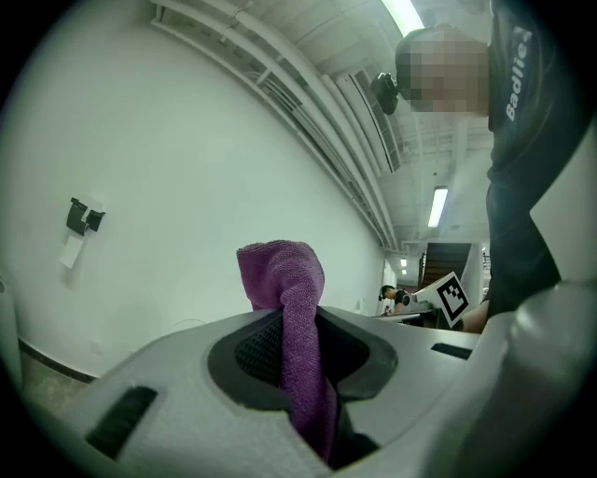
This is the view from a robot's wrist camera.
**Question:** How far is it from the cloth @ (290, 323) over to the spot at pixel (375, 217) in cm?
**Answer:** 292.0

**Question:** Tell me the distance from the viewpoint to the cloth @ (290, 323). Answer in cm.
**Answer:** 8.4

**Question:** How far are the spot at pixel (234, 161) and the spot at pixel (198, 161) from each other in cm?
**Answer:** 25.7

